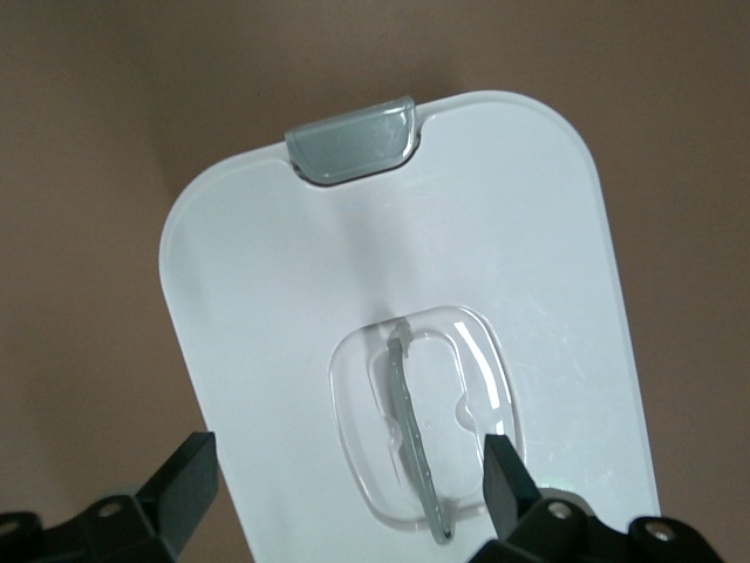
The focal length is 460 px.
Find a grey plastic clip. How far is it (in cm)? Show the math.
Position in the image: (353, 146)
Edges: (293, 162), (415, 128)
Span in the image = √((415 - 293)² + (162 - 128)²) = 127 px
Actual span ≈ 6.1 cm
Depth = focal length · actual span / span in the image = 460 · 6.1 / 127 = 22.1 cm
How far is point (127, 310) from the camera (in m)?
0.38
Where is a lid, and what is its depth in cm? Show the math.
Position in the image: (387, 317)
Edges: (192, 379), (620, 292)
Span in the image = √((620 - 192)² + (379 - 292)²) = 437 px
Actual span ≈ 23.2 cm
Depth = focal length · actual span / span in the image = 460 · 23.2 / 437 = 24.4 cm
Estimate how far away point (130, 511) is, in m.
0.10
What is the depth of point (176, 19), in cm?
34.9
